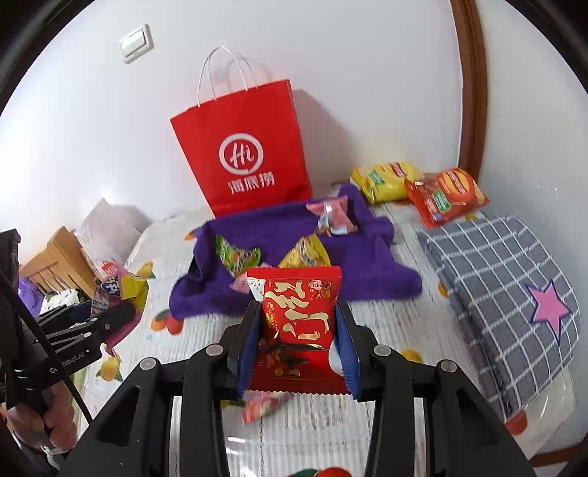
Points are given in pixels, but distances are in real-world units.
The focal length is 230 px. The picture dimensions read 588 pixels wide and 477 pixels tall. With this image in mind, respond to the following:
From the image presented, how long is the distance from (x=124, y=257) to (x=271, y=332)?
66.0 cm

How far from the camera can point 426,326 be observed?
0.842ft

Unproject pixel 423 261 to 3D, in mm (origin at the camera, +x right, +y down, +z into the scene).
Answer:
(207, 18, 331)

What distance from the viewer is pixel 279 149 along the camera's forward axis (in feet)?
1.265

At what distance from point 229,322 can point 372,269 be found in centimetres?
22.6

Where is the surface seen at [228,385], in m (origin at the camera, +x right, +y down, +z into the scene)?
(-0.023, 0.044, 0.062)

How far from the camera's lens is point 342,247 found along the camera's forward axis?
38.2cm

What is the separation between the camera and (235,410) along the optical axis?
0.728 ft

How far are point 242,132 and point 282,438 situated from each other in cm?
46.3

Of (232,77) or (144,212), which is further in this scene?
(144,212)

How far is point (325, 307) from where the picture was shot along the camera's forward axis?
0.107 meters

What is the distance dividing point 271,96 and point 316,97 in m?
0.156

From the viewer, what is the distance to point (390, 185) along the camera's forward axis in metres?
0.432

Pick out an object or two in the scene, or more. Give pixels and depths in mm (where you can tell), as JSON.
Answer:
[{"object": "fuzzy purple towel", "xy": [367, 257], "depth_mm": 355}, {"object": "pink star", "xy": [550, 308]}, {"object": "green packet", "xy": [237, 257], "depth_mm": 360}]

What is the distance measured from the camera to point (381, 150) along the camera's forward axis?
19.96 inches

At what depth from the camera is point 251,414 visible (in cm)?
19.5

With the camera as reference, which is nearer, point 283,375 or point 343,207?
point 283,375

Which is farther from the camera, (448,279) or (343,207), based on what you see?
(343,207)
